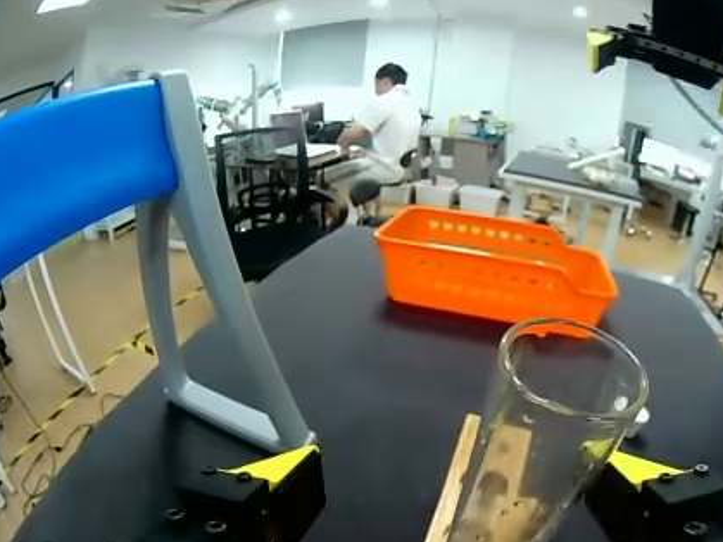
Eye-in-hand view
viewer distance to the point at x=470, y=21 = 414.2 centimetres
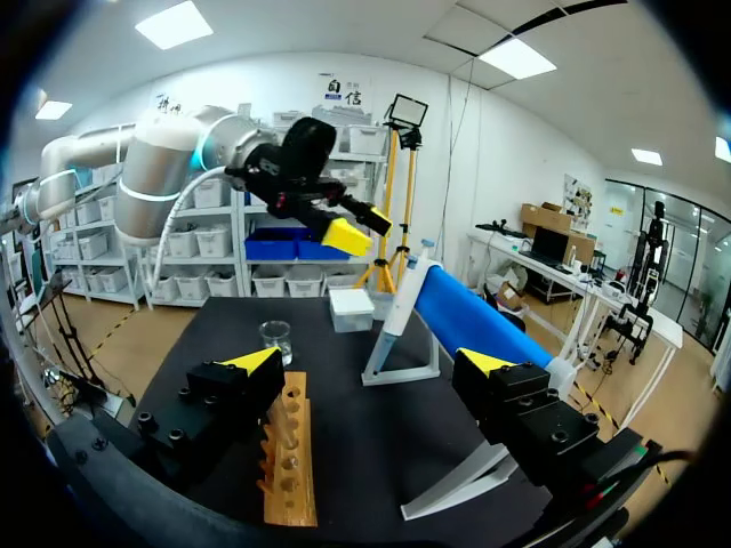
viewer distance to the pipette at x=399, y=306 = 33.3 centimetres
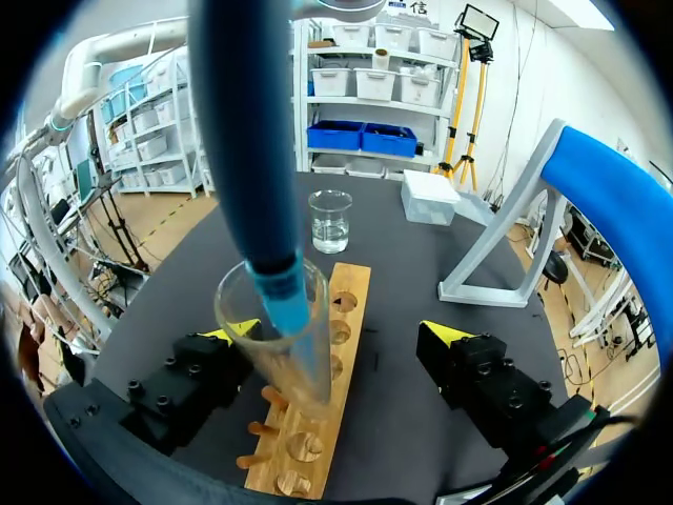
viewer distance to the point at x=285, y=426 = 10.1 centimetres
